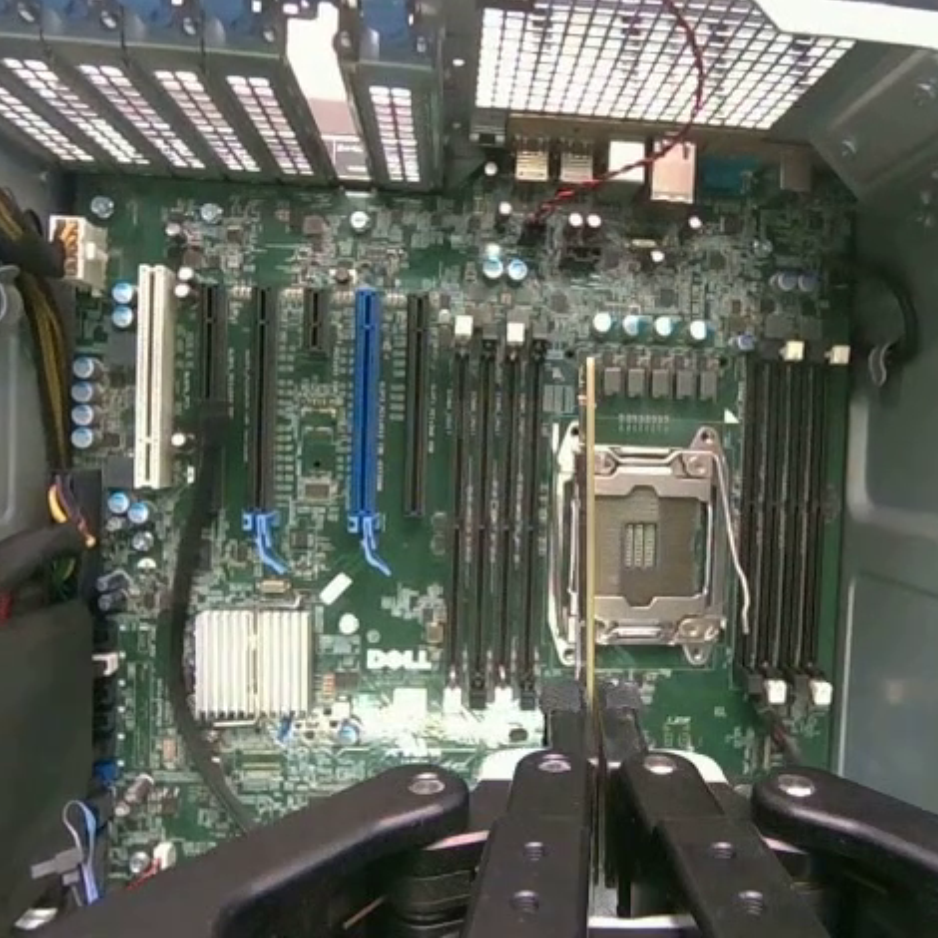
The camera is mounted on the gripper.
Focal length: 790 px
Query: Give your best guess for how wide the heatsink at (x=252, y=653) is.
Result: ~45 mm
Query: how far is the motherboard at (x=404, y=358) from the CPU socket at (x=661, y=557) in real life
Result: ~136 mm
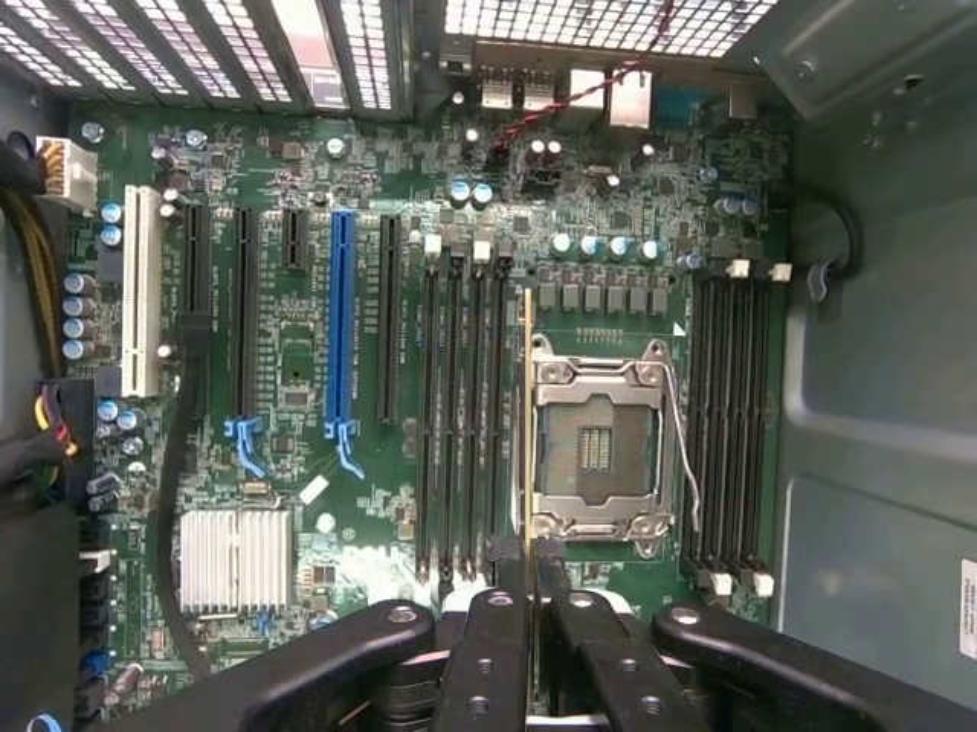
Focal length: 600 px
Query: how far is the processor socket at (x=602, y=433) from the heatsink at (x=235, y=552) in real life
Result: ~169 mm
